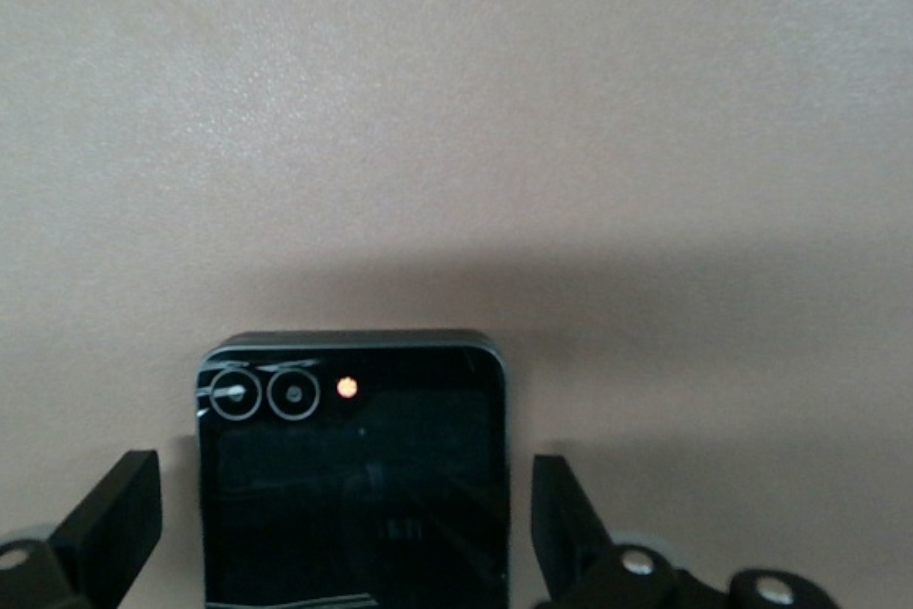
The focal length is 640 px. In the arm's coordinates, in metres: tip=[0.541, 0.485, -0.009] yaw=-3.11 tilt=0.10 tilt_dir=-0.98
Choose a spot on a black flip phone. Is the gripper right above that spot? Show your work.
Black flip phone: at (354, 465)
Where the gripper would land: (351, 470)
Error right in the picture ≈ 0.003 m
Error up in the picture ≈ 0.010 m
Picture right, in the arm's axes = (cos(yaw), sin(yaw)) = (cos(-3.11), sin(-3.11)) = (-1.000, -0.032)
Picture up, in the arm's axes = (-sin(yaw), cos(yaw)) = (0.032, -1.000)
Move = error right × picture right + error up × picture up = 0.003 × (-1.000, -0.032) + 0.010 × (0.032, -1.000) = (-0.003, -0.010) m
Target = tip + move = (0.541, 0.485) + (-0.003, -0.010) = (0.538, 0.475) m
Distance to move = √((-0.003)² + (-0.010)²) = 0.010 m
Lined up (within 0.02 m)? 0.010 < 0.02, so yes
